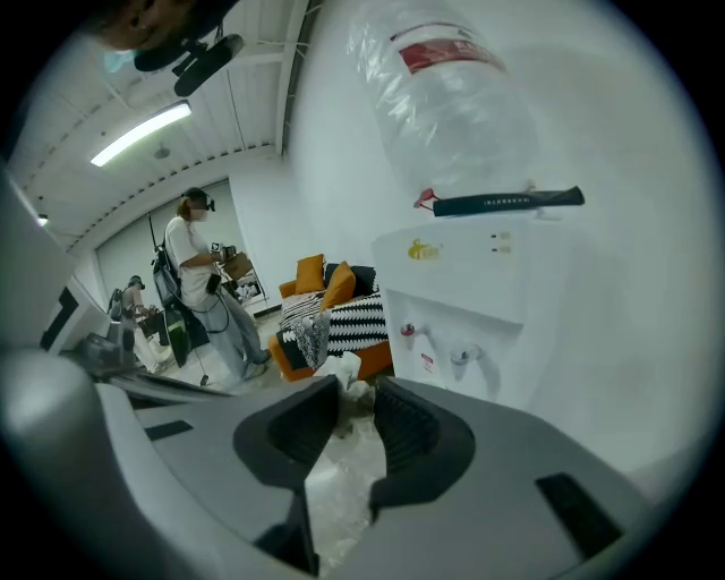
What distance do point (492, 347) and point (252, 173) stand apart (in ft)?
11.48

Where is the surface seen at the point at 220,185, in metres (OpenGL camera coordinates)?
(-2.414, 1.858, -2.170)

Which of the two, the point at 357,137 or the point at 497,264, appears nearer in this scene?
the point at 497,264

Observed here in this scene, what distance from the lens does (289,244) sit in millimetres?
2651

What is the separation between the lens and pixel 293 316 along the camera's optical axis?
132.7cm

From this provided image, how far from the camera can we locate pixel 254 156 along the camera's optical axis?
2162 mm

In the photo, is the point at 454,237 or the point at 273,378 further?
the point at 273,378

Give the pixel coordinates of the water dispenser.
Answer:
(465, 278)

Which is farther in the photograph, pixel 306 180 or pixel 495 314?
pixel 306 180

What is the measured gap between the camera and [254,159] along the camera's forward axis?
2.17 meters

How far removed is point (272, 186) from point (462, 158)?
3.15m

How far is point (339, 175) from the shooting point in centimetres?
104.4

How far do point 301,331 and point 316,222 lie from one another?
1652mm

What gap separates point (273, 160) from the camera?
7.512 ft

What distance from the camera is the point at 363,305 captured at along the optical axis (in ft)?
2.50

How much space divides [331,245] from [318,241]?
20.15 inches

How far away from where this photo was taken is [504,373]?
0.18 m

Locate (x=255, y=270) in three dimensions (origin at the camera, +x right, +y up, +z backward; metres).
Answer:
(-1.748, 0.381, -2.581)
